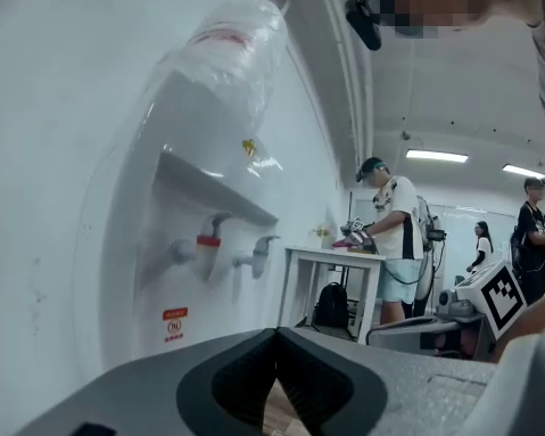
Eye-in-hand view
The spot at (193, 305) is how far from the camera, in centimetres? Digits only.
20.1
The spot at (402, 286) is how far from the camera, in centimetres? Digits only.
94.0
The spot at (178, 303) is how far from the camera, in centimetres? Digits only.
18.0
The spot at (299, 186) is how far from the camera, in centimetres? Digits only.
132.1
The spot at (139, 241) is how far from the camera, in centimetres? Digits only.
12.4
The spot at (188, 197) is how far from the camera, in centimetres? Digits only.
20.0
